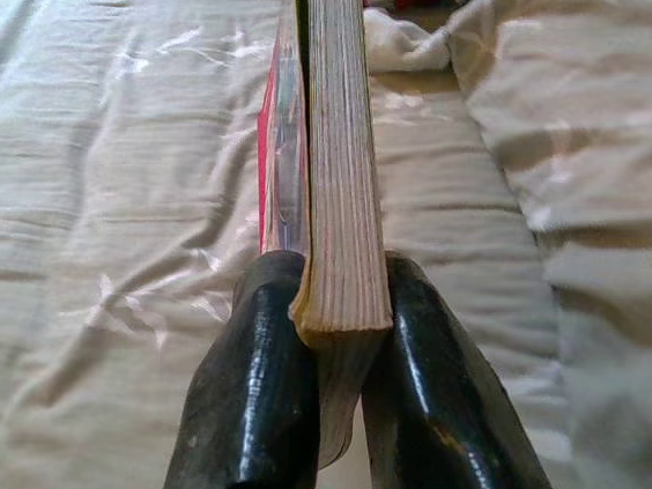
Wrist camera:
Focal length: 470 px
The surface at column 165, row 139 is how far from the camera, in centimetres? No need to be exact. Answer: Maybe 48 centimetres.
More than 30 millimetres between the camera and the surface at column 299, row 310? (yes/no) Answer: yes
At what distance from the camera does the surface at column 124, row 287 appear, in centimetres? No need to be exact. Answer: I'd estimate 35 centimetres.
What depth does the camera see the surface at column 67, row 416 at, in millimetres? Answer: The depth is 285 millimetres.
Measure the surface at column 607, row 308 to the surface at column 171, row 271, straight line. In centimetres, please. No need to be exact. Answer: Looks like 30 centimetres.
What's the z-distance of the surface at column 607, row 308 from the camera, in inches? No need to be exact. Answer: Depth: 11 inches.
